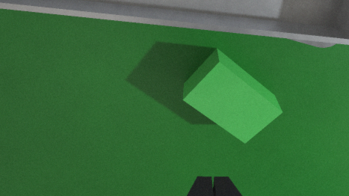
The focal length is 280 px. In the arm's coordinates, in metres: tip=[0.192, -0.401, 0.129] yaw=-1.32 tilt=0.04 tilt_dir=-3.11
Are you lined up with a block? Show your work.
Block: at (231, 97)
Going straight down, the gripper lands at: (206, 100)
Offset right in the picture ≈ 0.013 m
Offset up in the picture ≈ 0.014 m
Picture right, in the arm's axes = (cos(yaw), sin(yaw)) = (cos(-1.32), sin(-1.32)) = (0.248, -0.969)
Picture up, in the arm's axes = (-sin(yaw), cos(yaw)) = (0.969, 0.248)
Move = offset right × picture right + offset up × picture up = 0.013 × (0.248, -0.969) + 0.014 × (0.969, 0.248) = (0.017, -0.009) m
New position = tip + move = (0.192, -0.401) + (0.017, -0.009) = (0.209, -0.410) m
Distance to move = √(0.017² + (-0.009)²) = 0.019 m
Lined up (within 0.02 m)? 0.019 < 0.02, so yes
